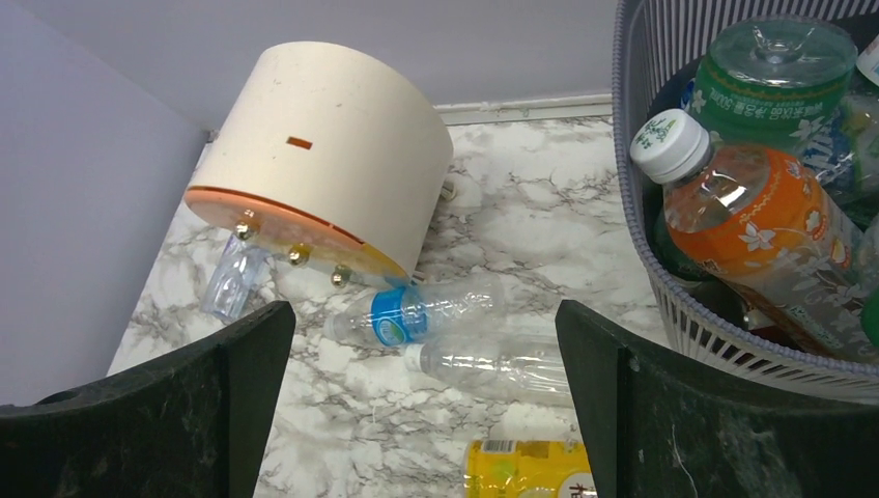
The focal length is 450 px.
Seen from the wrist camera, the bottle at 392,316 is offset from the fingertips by 0.05 m to the left.
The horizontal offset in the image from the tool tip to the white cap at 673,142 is 0.11 m to the right.
